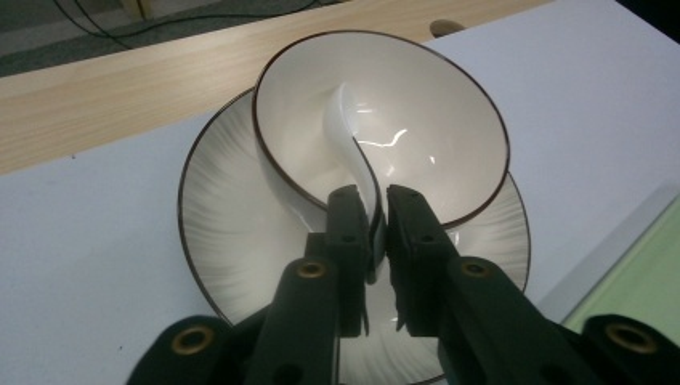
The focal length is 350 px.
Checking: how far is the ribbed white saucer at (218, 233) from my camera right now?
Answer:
approximately 16.8 cm
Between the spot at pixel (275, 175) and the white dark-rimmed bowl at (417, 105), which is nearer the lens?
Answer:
the spot at pixel (275, 175)
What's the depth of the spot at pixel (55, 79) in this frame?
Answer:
approximately 24.2 cm
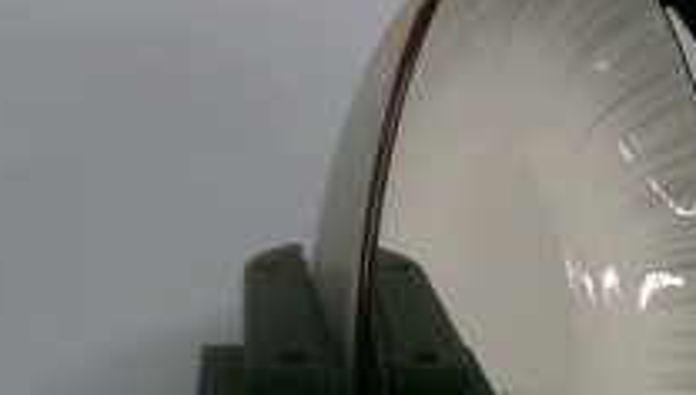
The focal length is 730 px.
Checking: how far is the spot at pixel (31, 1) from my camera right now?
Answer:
approximately 23.7 cm
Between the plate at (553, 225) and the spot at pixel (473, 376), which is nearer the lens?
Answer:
the spot at pixel (473, 376)
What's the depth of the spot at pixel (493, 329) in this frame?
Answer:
approximately 18.5 cm
